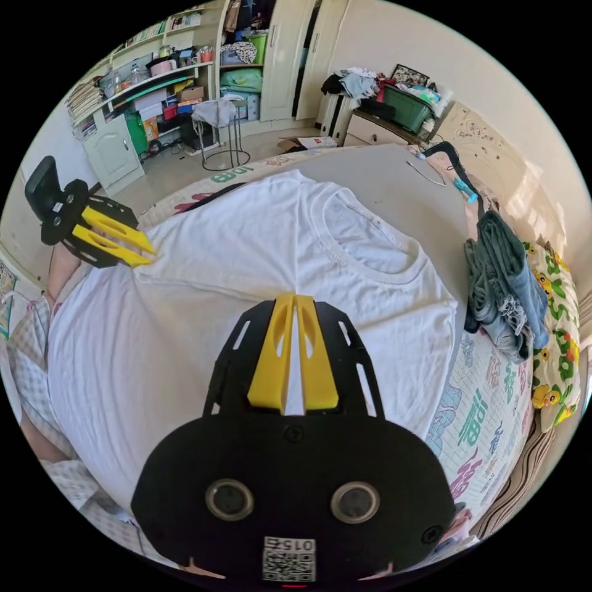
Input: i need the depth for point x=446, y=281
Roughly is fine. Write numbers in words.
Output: Twenty-nine centimetres
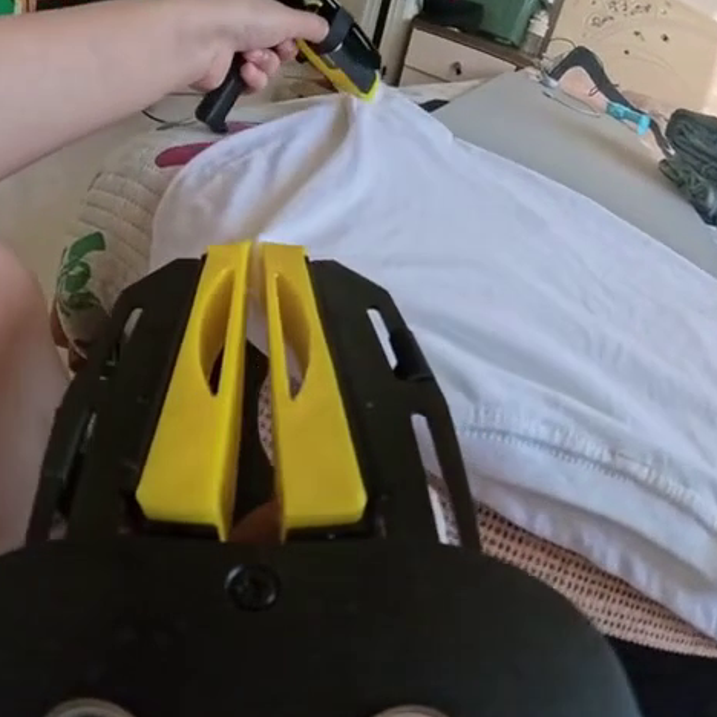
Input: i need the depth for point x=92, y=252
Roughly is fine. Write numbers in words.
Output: Thirty-four centimetres
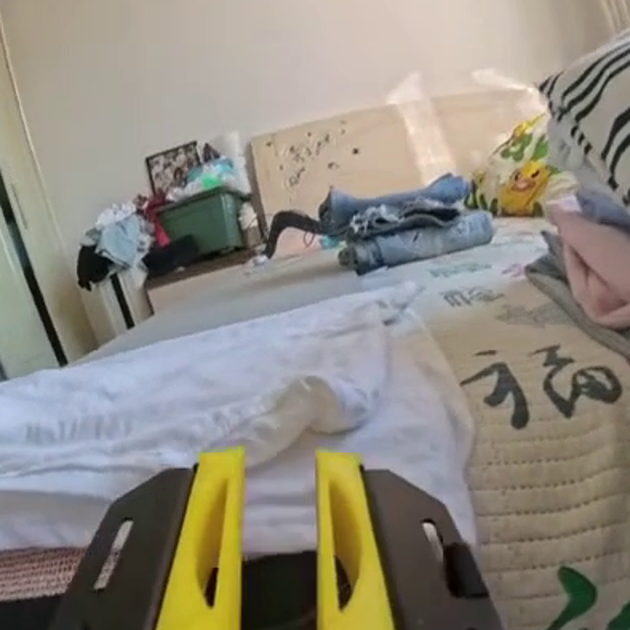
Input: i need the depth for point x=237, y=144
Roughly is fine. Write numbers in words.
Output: Two hundred eighty-six centimetres
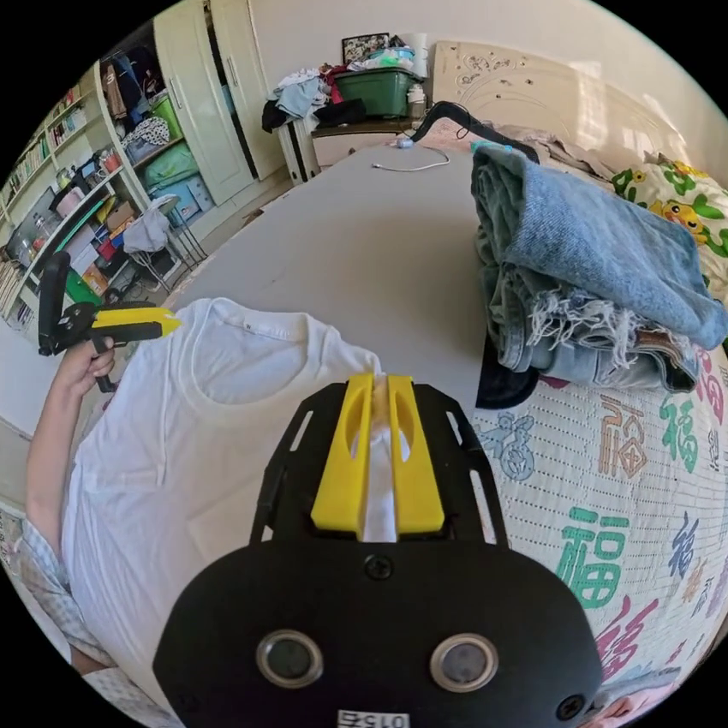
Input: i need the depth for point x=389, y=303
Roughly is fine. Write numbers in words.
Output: Thirty centimetres
